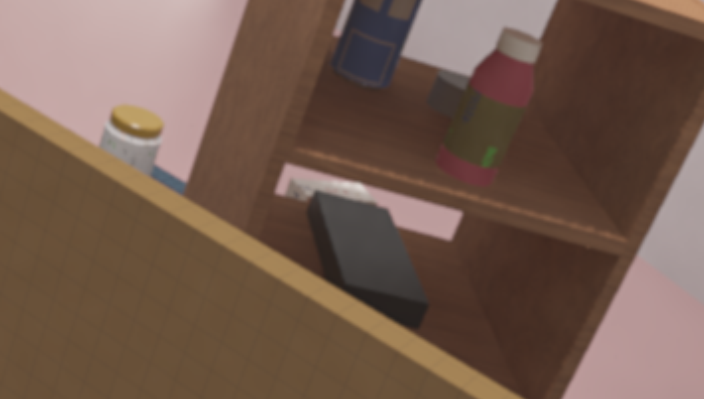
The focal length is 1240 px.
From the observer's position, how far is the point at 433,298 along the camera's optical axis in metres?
1.104

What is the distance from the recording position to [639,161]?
92.1 cm

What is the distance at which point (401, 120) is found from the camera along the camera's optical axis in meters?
0.976

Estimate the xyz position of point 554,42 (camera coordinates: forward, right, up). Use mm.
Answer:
(1125, 181, 140)

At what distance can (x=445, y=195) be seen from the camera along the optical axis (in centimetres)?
86.9

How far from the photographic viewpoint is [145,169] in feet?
4.628

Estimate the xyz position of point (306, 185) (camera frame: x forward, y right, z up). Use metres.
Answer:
(1.240, -0.046, 0.014)

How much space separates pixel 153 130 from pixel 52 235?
2.672 feet

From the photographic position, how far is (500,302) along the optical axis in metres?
1.087

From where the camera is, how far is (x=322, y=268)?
1.077 metres

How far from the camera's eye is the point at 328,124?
907mm
